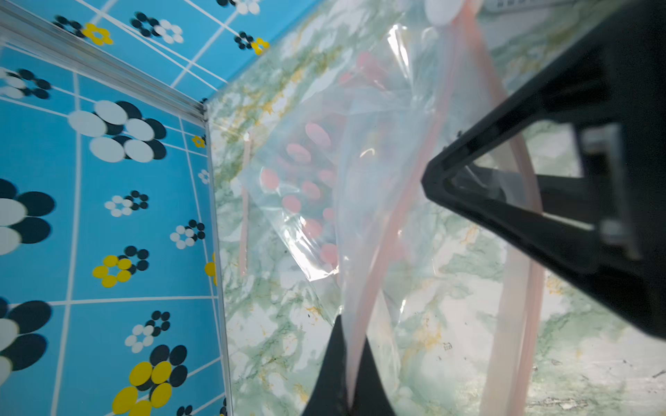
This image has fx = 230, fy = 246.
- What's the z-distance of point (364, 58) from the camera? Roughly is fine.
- 366 millimetres from the camera.
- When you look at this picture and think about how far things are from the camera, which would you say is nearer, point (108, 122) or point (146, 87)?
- point (108, 122)
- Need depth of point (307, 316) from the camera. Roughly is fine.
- Estimated at 343 millimetres.
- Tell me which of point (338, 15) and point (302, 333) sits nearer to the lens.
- Point (302, 333), by the look of it.
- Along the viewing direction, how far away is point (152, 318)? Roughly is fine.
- Depth: 382 millimetres.
